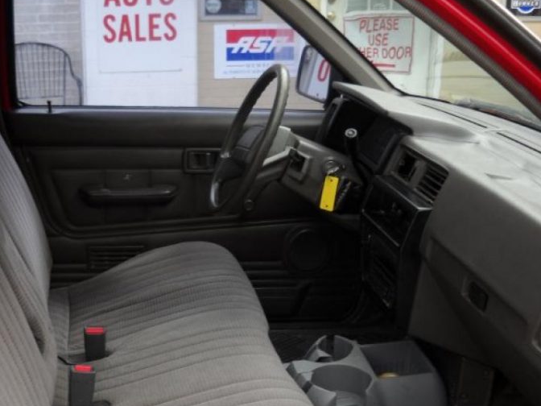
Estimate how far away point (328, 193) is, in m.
2.434
